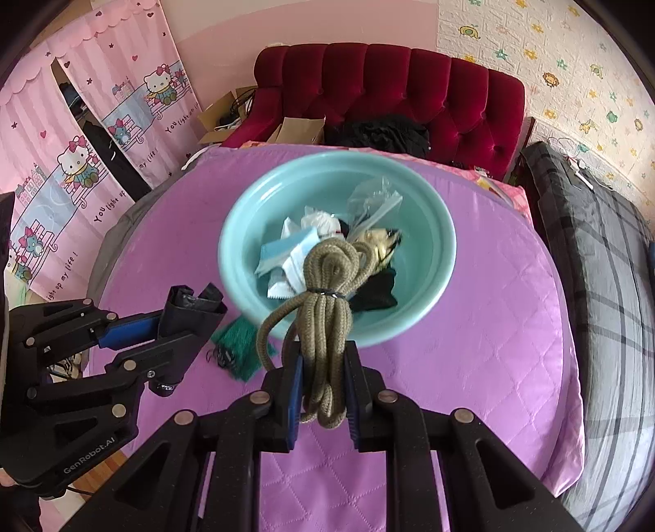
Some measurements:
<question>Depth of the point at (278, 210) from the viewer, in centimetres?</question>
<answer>It's roughly 35.0 cm from the lens.</answer>
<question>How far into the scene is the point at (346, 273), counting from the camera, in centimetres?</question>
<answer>Looks like 11.8 cm.</answer>
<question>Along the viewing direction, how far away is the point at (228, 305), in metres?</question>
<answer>Maybe 0.344 m.</answer>
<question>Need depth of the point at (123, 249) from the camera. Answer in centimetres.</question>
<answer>41.6 cm, roughly.</answer>
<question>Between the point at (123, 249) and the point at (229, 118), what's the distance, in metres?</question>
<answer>Best guess: 1.015 m.</answer>
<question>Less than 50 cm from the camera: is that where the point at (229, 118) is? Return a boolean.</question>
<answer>false</answer>
